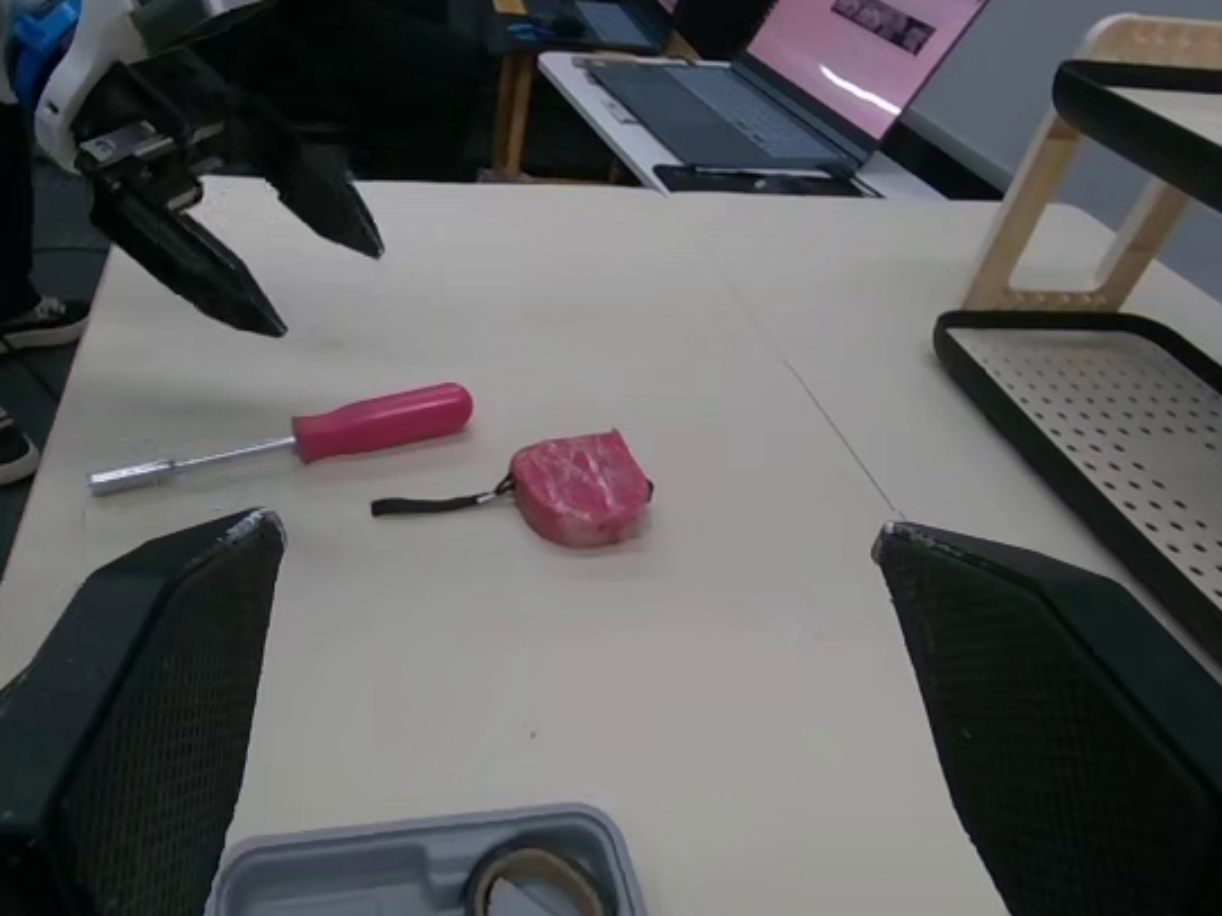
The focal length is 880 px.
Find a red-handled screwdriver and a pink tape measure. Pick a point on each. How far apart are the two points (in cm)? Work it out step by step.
Red-handled screwdriver: pixel (430, 412), depth ≈ 41.3 cm
Pink tape measure: pixel (579, 491), depth ≈ 38.2 cm
Difference in the image plane ≈ 7.7 cm
Depth difference = 41.3 - 38.2 = 3.1 cm
Distance = √(difference in the image plane² + depth difference²) = √(7.7² + 3.1²) = 8.3 cm
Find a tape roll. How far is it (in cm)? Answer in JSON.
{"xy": [525, 858], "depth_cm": 25.6}
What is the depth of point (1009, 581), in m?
0.078
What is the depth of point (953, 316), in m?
0.523
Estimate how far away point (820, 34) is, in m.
1.124
